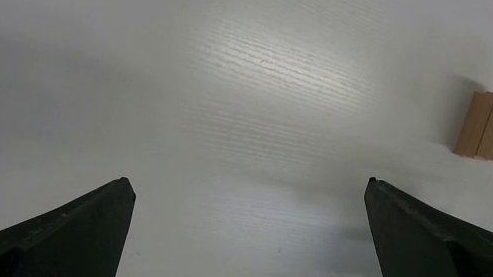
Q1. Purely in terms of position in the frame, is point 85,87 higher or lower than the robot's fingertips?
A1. higher

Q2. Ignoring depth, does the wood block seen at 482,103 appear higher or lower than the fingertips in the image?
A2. higher

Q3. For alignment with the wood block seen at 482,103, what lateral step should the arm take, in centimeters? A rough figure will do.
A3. right by 25

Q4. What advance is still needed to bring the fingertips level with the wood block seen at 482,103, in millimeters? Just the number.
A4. 222

